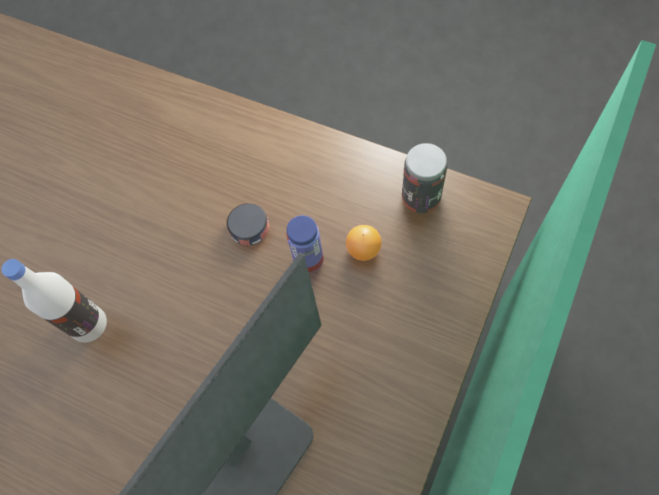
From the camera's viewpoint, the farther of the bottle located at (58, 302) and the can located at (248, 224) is the can.
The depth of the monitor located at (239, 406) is ninety-five centimetres.
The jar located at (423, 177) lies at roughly one hundred twenty-one centimetres from the camera.
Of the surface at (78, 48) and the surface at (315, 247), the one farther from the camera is the surface at (78, 48).
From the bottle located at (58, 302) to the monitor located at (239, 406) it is forty centimetres.
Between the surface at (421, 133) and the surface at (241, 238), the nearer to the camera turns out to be the surface at (241, 238).
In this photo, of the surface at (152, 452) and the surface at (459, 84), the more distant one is the surface at (459, 84).
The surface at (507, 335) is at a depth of one hundred nineteen centimetres.
